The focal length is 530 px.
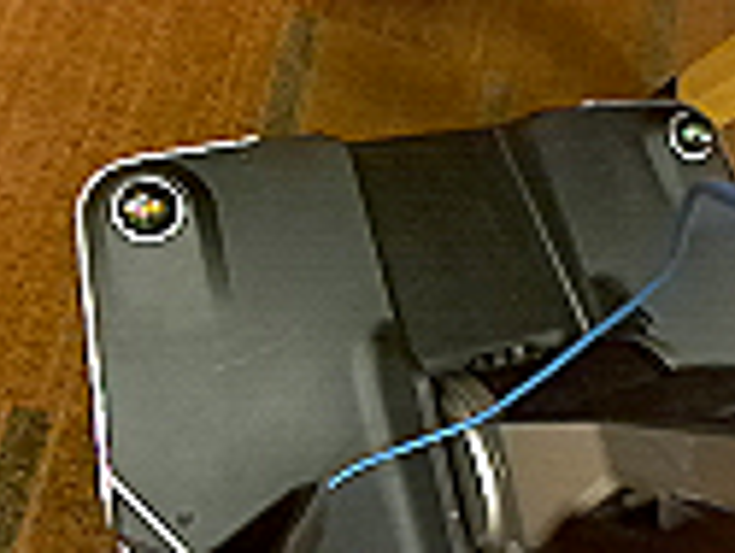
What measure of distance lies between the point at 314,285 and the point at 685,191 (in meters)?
0.397

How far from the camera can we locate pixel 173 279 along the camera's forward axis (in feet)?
1.386

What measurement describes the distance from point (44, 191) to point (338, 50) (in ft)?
1.461

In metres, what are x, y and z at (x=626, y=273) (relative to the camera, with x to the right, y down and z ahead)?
(0.248, -0.003, 0.497)

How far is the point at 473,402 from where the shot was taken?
1.188 ft

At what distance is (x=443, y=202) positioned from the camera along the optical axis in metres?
0.518

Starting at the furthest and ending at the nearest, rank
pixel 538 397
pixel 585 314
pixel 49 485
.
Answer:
pixel 49 485
pixel 585 314
pixel 538 397

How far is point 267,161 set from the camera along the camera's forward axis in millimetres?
462

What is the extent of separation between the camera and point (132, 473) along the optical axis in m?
0.387

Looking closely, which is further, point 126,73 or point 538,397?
point 126,73

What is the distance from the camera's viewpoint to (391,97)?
813 mm

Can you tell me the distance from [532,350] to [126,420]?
1.101 ft

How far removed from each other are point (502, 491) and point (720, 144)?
0.469 metres

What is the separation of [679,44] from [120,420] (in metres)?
1.073

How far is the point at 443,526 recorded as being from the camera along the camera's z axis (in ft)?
1.266

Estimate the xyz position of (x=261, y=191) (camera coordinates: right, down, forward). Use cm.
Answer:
(-8.8, -7.2, 45.4)

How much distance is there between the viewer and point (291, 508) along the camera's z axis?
0.121 metres

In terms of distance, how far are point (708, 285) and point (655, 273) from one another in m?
0.065

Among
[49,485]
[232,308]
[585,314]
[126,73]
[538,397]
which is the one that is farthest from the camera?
[126,73]

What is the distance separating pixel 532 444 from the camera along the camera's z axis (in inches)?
12.07

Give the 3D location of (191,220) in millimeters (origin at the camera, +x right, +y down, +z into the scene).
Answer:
(-140, -45, 437)

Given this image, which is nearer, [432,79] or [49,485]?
[49,485]

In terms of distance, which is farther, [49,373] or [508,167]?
[49,373]
